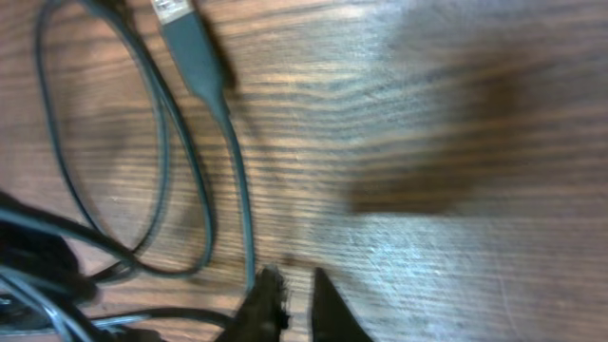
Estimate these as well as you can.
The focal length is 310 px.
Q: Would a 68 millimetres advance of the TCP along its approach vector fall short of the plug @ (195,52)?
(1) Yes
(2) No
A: 2
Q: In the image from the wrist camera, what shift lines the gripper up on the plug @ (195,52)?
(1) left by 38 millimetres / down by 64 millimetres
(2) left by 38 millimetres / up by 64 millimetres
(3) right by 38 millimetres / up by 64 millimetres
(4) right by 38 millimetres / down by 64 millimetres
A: 2
